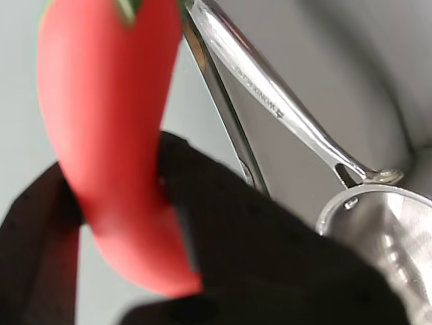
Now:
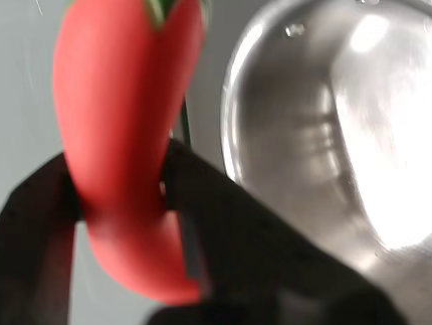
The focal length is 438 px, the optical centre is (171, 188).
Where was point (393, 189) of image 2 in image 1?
out of view
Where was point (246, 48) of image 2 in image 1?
[325, 223]
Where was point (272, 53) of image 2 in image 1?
[343, 220]
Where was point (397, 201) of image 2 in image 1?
out of view
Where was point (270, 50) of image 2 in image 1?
[341, 219]
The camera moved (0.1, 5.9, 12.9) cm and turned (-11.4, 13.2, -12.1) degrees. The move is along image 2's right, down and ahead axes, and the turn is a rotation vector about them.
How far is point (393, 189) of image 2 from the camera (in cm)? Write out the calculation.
Same point in image 1: out of view, so can't triangulate
Depth: about 28.1 cm
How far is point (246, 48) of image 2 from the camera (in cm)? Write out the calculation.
Same point in image 1: (325, 223)
Lens distortion: too large to triangulate
Depth: about 24.3 cm
